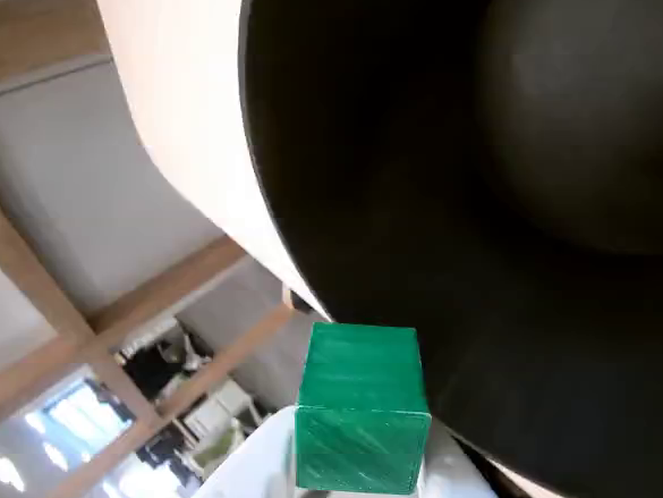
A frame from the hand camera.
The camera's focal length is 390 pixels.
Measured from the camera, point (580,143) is 13.7 centimetres away.
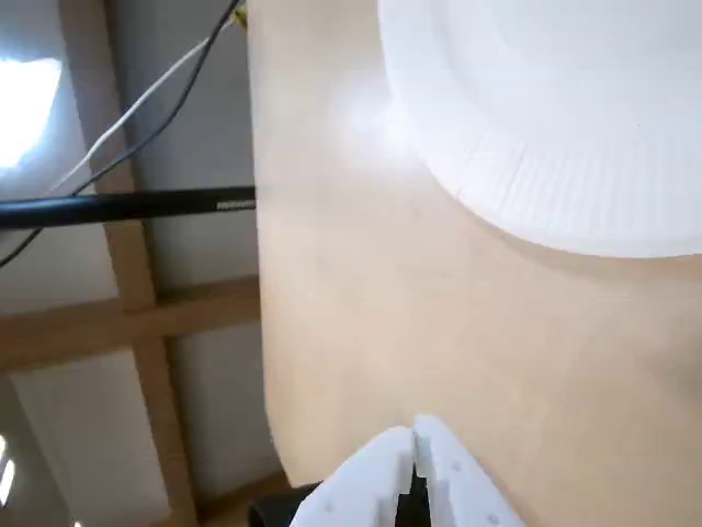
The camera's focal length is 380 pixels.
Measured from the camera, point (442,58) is 11.6 centimetres away.
